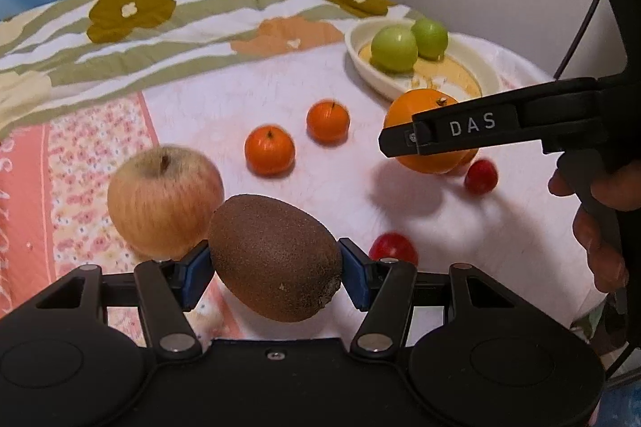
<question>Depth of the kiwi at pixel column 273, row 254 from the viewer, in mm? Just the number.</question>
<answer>122</answer>
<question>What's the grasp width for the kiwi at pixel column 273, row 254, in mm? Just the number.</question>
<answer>61</answer>
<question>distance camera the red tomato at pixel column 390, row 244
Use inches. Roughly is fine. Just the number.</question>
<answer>8</answer>
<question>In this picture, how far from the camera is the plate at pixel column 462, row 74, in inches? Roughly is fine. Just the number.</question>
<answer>15</answer>
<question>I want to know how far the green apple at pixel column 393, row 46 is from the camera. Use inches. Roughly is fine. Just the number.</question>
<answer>13</answer>
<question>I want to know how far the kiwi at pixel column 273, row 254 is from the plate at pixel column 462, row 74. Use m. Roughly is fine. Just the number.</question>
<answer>0.38</answer>
